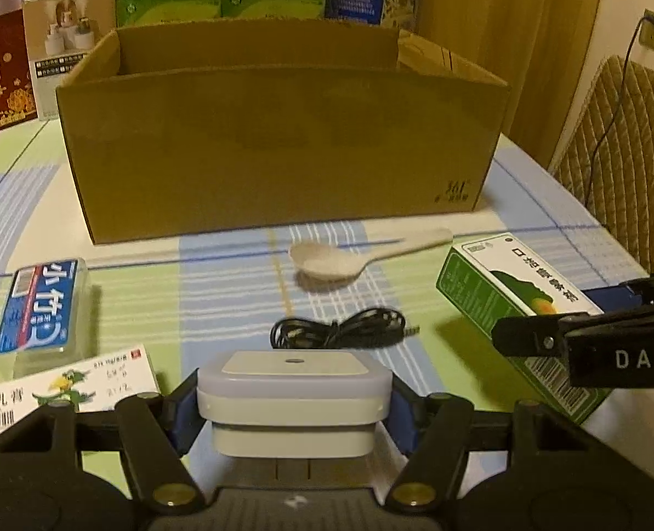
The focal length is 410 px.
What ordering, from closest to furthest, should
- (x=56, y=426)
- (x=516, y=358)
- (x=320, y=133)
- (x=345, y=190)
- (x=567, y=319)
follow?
(x=56, y=426) → (x=567, y=319) → (x=516, y=358) → (x=320, y=133) → (x=345, y=190)

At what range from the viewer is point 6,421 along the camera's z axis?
0.131m

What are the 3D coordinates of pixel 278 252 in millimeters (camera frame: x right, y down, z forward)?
(-34, -9, 282)

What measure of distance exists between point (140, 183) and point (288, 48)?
9.32 inches

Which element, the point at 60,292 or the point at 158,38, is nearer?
the point at 60,292

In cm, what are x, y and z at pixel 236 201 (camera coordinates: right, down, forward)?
(-6.2, -4.4, 27.4)

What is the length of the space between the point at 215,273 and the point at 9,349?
0.455ft

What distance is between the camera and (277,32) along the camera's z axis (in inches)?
14.36

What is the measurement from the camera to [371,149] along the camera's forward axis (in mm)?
274

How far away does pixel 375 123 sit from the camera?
26.0 centimetres

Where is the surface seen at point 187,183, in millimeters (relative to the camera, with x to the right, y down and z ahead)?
(-90, -54, 252)

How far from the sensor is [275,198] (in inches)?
11.11

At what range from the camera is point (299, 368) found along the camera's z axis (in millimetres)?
118

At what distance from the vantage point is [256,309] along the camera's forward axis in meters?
0.242

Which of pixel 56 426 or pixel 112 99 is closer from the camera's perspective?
pixel 56 426

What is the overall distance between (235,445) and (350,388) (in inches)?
1.53

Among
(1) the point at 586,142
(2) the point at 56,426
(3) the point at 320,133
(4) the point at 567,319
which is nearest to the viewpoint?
(2) the point at 56,426

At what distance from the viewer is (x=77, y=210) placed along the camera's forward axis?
29.0 centimetres

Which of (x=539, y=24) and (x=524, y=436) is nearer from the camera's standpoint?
(x=524, y=436)

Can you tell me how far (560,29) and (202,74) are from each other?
80.1cm

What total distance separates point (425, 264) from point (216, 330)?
0.514 feet

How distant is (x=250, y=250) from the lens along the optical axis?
0.919 feet

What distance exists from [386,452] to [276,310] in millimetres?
107
